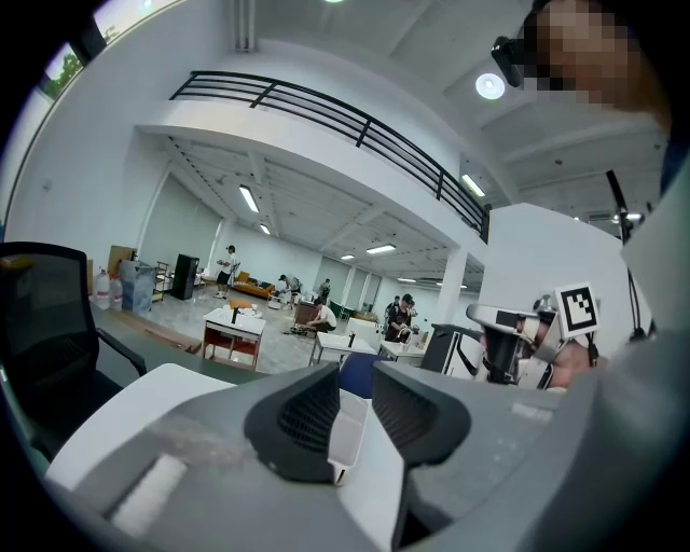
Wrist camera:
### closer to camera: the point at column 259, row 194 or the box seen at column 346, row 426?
box seen at column 346, row 426

